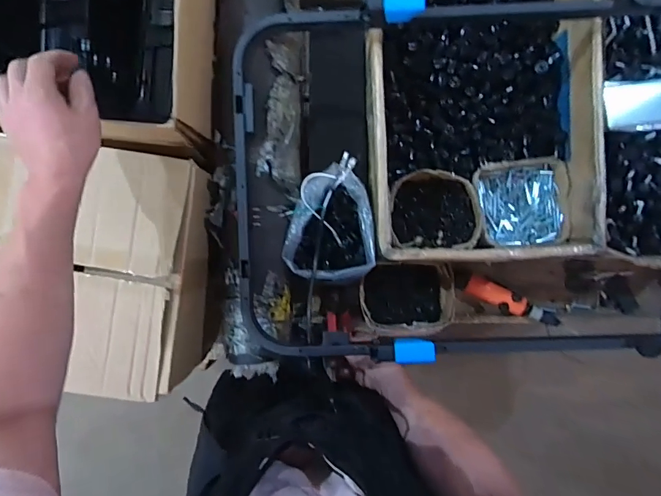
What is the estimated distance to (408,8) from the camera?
1.937 feet

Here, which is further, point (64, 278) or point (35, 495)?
point (64, 278)

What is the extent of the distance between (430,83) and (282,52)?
0.274 m

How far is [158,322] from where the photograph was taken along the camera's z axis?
60.5cm

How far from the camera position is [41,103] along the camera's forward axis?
0.443 m

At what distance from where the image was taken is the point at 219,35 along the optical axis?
0.679m

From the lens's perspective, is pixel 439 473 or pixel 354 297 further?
pixel 354 297

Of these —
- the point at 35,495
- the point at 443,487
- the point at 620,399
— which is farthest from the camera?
the point at 620,399

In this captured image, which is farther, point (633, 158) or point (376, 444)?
point (633, 158)

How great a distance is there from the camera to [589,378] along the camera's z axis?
130.7cm

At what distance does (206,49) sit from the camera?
654 mm

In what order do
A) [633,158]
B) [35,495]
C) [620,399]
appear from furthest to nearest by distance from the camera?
[620,399]
[633,158]
[35,495]

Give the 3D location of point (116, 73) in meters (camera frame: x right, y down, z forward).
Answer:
(-0.386, -0.314, 0.782)

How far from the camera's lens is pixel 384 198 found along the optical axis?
66.1cm

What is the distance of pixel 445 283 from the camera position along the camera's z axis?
0.814 metres

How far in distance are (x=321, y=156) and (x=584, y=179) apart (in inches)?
17.56

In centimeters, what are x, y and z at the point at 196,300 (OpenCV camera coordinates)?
(-20.8, 8.1, 67.5)

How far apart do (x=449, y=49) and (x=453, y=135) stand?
0.148 meters

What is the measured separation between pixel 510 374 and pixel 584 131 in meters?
1.081

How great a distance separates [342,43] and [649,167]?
581 millimetres

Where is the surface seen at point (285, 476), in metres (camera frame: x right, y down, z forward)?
(-0.045, 0.224, 0.429)

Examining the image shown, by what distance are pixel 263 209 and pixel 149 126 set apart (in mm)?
188

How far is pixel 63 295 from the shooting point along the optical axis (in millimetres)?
446
